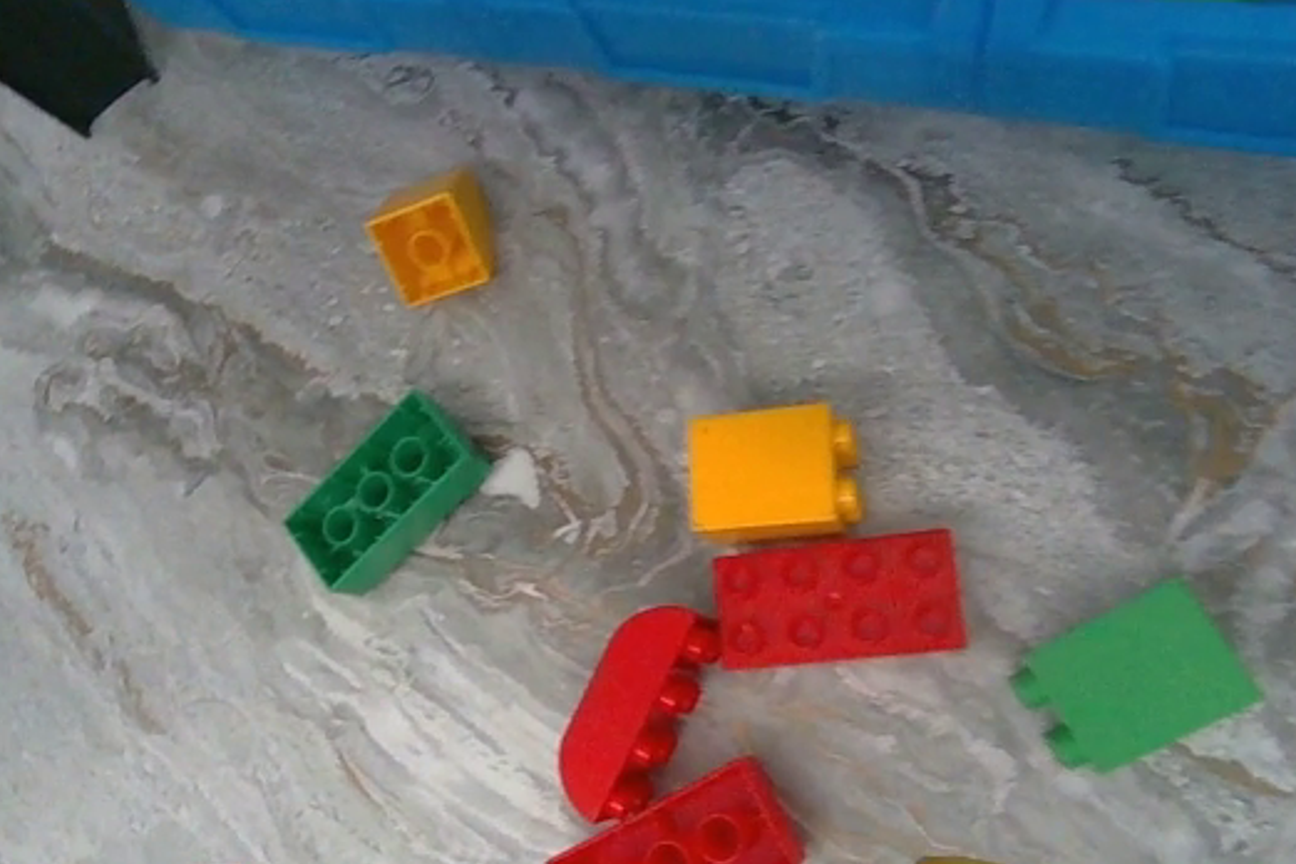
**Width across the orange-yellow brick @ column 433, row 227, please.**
3.7 cm

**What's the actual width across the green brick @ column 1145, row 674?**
3.9 cm

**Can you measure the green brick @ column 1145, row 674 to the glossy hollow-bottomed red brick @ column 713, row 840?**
11.3 cm

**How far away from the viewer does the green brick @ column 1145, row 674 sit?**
21.9 cm

